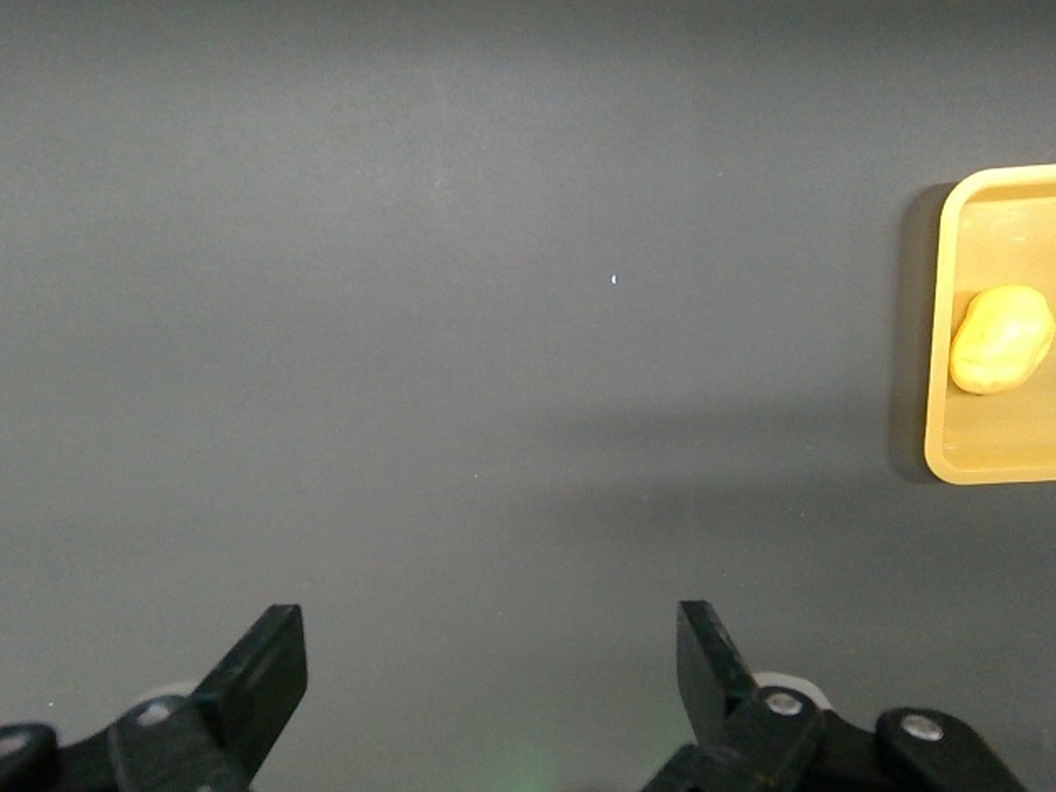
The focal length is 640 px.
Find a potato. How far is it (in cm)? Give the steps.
Pixel: (1000, 340)
Endpoints: (976, 393), (1029, 287)
Span in pixels = √((1029 − 976)² + (393 − 287)²) = 119 px
Physical span ≈ 9.2 cm
Distance = focal length × physical span ÷ span in pixels = 640 × 9.2 ÷ 119 = 49.5 cm
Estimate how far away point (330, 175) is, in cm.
54.8
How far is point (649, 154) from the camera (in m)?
0.534
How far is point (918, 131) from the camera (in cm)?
52.1
